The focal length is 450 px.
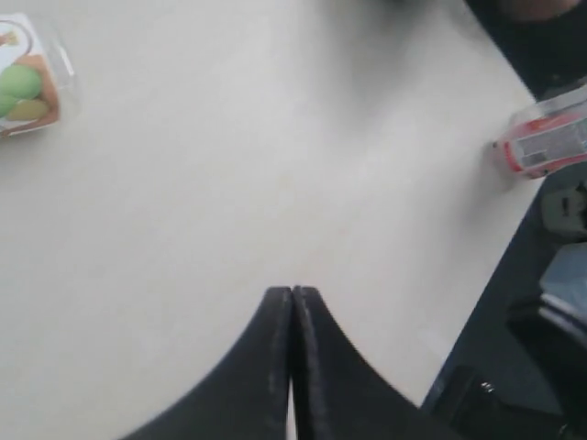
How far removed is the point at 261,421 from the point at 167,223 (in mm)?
287

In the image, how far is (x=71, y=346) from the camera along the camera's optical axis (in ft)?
0.945

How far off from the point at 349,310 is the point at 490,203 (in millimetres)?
234

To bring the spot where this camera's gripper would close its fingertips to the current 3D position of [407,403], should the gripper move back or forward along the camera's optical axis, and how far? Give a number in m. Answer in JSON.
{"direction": "back", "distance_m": 0.051}

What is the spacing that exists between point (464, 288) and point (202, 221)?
28.6 cm

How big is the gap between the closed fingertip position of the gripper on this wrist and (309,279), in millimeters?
265

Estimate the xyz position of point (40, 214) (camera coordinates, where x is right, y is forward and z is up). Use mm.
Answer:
(-163, 296, -10)

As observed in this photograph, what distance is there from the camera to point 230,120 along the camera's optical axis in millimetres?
379

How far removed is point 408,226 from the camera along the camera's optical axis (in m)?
0.449

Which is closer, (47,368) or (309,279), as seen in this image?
(47,368)

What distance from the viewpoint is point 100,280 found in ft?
0.999

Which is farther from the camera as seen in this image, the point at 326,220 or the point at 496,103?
the point at 496,103

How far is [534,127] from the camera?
0.523 m

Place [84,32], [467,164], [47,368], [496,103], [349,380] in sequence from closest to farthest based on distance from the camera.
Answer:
[349,380] → [47,368] → [84,32] → [467,164] → [496,103]

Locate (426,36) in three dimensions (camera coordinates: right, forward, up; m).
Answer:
(0.156, 0.529, 0.190)

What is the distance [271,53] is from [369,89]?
111mm

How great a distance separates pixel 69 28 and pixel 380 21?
31.4 centimetres

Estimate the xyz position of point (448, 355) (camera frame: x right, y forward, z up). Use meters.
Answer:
(0.150, 0.435, -0.149)

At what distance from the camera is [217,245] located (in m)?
0.350

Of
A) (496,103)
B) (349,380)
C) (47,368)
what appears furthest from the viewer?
(496,103)

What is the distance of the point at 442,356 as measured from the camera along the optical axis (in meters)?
0.434

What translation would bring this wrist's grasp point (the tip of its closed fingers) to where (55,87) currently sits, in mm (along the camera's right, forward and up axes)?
(-137, 142, 96)

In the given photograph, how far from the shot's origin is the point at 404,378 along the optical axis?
407mm

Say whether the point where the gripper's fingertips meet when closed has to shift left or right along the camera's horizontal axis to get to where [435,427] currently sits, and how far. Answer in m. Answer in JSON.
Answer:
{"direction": "right", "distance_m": 0.018}

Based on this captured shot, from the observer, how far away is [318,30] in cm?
45.0

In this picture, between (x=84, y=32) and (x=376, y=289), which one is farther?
(x=376, y=289)

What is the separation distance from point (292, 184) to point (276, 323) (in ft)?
0.994
